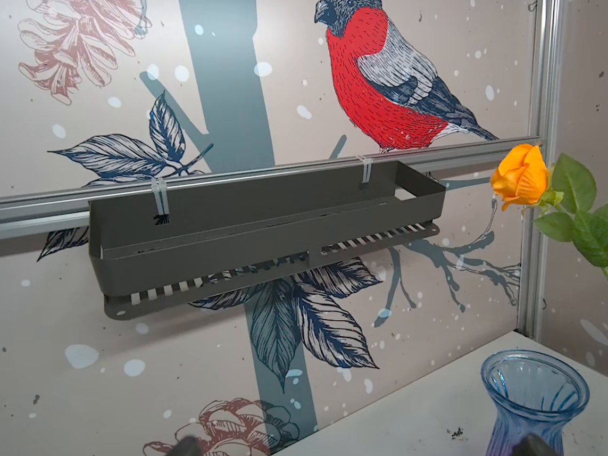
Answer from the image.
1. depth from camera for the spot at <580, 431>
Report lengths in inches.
19.9 inches
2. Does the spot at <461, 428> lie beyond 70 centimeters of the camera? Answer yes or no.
no
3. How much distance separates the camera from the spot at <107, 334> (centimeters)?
49.3 centimeters
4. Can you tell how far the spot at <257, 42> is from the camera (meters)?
0.510 meters
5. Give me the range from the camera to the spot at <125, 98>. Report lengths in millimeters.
464 millimeters
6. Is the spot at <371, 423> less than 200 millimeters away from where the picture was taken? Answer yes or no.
no
